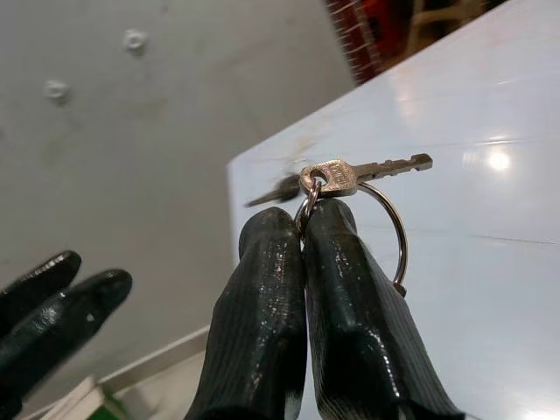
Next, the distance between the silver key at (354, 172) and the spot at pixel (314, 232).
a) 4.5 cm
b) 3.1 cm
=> b
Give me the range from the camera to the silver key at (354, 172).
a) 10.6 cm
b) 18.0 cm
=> a
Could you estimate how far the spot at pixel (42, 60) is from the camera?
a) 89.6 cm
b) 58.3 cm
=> a
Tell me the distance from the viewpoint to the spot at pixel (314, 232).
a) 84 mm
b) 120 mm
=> a
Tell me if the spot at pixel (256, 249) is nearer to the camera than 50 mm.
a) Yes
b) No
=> b
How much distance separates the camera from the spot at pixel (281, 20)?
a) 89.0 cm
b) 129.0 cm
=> a
